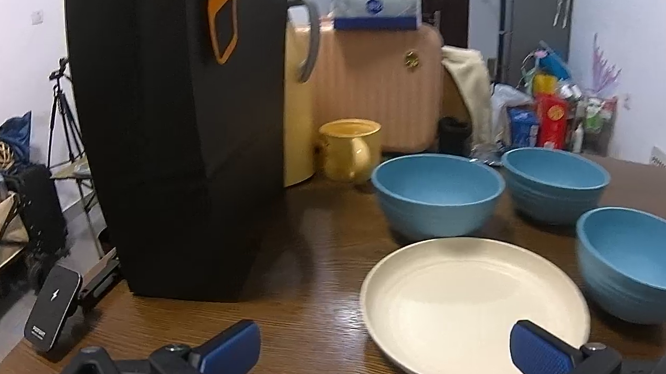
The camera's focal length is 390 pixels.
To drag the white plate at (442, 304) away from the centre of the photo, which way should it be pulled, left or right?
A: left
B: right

B

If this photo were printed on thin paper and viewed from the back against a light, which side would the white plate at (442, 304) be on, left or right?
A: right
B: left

B

